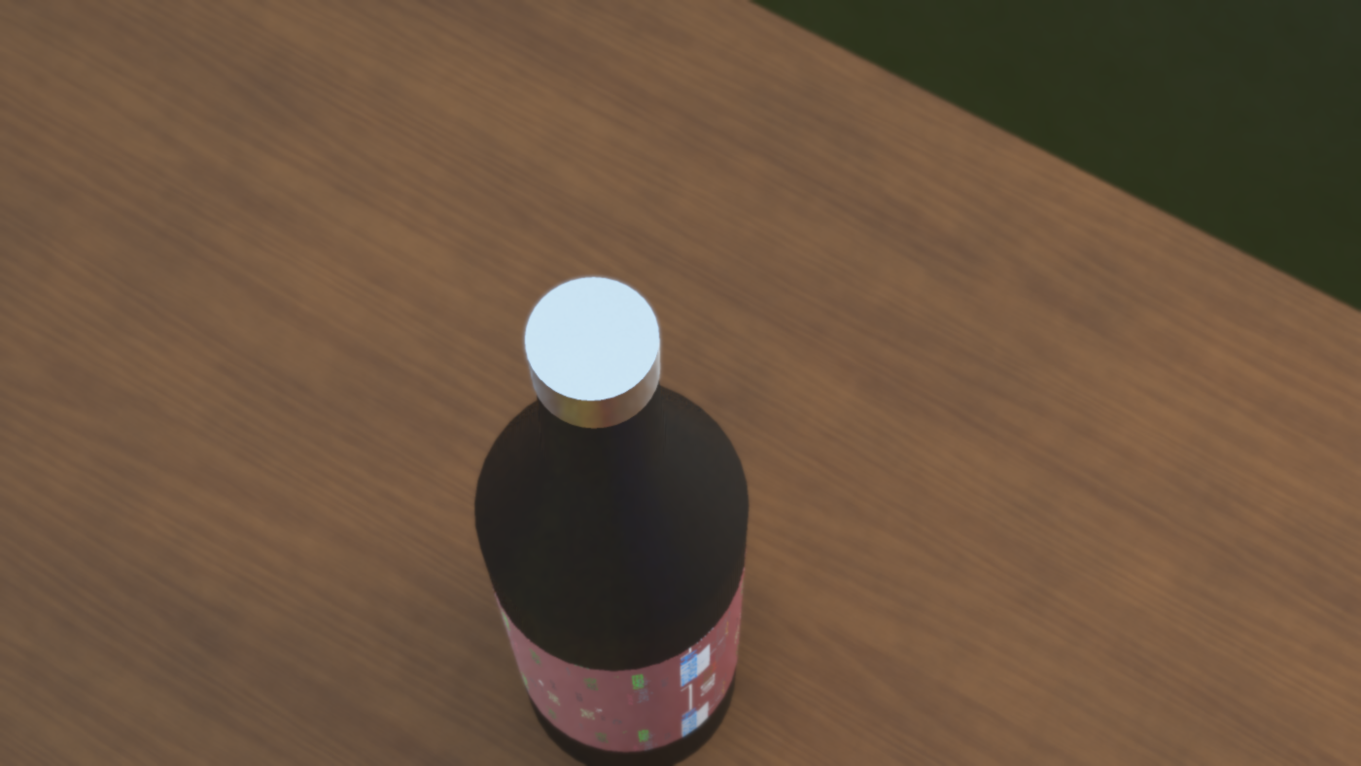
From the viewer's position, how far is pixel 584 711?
24.64 inches

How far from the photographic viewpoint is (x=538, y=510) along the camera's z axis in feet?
1.686

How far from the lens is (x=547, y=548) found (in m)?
0.520

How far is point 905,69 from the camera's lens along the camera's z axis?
1.274 m

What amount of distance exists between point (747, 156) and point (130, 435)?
0.264 metres

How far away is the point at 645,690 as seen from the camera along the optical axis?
597mm

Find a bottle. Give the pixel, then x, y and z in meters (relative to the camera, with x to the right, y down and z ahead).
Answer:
(614, 538), at (-0.017, 0.040, 0.510)

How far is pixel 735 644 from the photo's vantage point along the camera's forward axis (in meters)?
0.646

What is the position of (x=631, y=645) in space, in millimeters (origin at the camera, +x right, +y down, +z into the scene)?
(-13, 72, 547)

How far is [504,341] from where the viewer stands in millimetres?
774

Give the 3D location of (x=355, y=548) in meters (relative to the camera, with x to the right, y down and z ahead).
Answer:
(-0.121, 0.062, 0.743)

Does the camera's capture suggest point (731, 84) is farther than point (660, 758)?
Yes

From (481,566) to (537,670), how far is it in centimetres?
13.7

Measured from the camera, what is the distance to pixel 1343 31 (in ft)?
3.331

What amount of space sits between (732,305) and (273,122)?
202mm

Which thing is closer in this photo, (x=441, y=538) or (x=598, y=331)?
(x=598, y=331)

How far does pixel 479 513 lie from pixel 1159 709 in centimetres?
29.5

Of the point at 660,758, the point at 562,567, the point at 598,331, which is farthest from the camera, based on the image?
the point at 660,758
